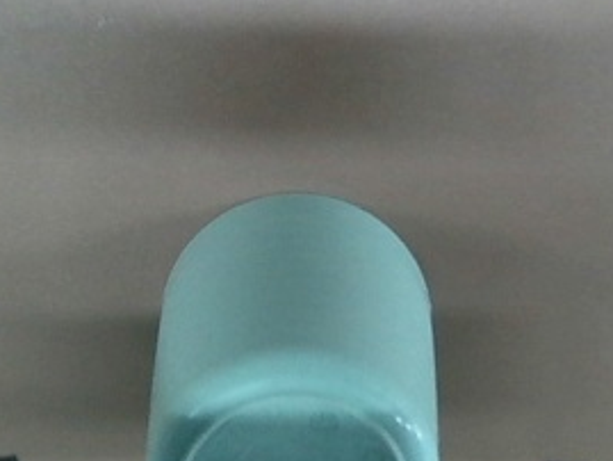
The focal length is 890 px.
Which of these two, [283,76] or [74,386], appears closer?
[283,76]

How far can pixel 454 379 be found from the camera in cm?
25.4

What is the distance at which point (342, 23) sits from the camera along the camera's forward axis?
224mm

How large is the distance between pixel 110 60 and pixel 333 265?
7.9 centimetres

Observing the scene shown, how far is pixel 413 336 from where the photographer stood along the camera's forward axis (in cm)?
20.4

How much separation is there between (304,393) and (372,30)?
0.103 m

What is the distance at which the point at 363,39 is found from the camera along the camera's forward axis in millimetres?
226

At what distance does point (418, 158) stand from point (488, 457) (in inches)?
3.65

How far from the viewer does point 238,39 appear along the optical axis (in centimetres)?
22.5

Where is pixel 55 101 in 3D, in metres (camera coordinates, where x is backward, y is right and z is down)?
(-0.230, -0.065, -0.034)

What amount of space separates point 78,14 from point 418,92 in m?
0.089

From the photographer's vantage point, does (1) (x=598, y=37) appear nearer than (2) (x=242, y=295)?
No

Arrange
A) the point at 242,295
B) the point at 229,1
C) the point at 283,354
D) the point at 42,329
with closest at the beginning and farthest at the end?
the point at 283,354
the point at 242,295
the point at 229,1
the point at 42,329

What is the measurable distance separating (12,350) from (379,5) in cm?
13.7

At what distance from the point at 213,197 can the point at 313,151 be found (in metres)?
0.030

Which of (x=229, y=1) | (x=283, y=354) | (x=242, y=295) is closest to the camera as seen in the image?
(x=283, y=354)

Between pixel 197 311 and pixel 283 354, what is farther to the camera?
pixel 197 311

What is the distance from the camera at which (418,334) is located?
20.7 centimetres

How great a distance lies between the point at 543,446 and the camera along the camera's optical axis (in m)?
0.261

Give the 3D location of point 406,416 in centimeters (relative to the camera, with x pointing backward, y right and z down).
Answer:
(-17.0, 1.9, 3.5)

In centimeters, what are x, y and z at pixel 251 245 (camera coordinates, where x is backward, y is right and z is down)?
(-22.0, -1.3, 0.3)

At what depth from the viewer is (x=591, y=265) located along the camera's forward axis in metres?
0.245

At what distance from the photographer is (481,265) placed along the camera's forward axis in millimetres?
244
